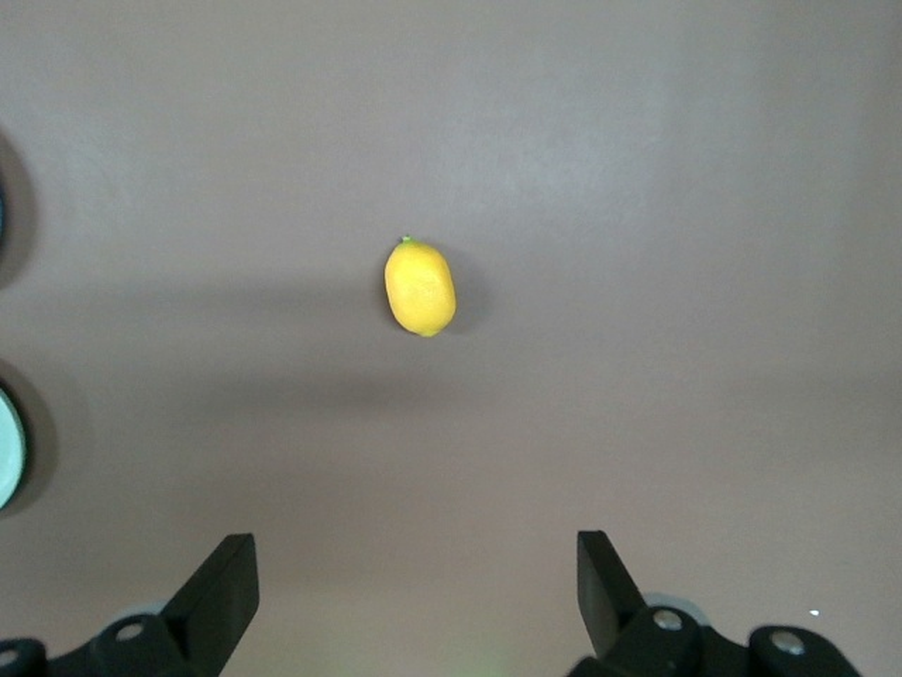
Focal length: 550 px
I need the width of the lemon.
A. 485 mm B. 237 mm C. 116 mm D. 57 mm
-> D
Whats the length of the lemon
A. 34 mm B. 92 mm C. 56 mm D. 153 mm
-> B
